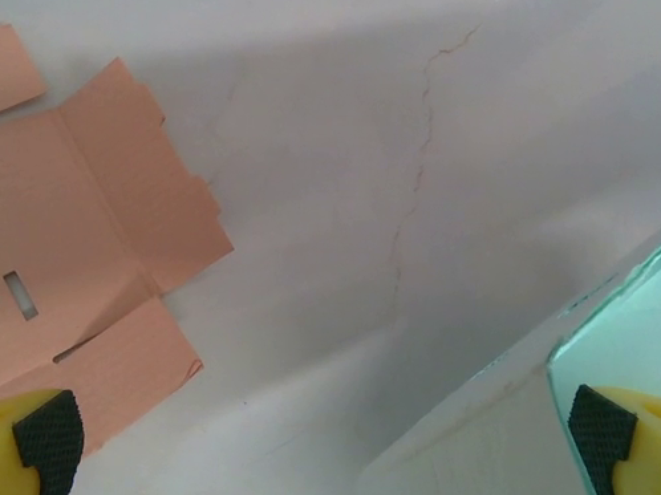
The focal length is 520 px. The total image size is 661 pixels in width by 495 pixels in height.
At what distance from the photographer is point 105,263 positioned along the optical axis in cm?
21.8

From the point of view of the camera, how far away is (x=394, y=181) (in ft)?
0.969

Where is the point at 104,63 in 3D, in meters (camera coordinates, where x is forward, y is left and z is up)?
(0.240, 0.108, 0.088)

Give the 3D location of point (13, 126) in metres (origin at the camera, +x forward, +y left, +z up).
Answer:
(0.215, 0.135, 0.051)

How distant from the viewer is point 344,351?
0.255 metres

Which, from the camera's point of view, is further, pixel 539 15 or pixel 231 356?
pixel 539 15

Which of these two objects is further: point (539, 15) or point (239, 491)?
point (539, 15)

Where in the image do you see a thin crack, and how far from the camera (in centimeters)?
[418,181], 30.3 centimeters

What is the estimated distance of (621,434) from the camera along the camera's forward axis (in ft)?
0.268

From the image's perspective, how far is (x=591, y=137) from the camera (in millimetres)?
384

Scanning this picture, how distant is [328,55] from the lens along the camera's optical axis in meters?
0.299

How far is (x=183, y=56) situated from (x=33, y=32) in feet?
0.224

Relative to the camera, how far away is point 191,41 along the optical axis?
0.263 m

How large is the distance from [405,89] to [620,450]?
268mm

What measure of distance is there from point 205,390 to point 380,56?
218 mm

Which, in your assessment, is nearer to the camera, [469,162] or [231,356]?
[231,356]

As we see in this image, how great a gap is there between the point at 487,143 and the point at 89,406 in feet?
0.883

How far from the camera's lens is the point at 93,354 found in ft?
0.669
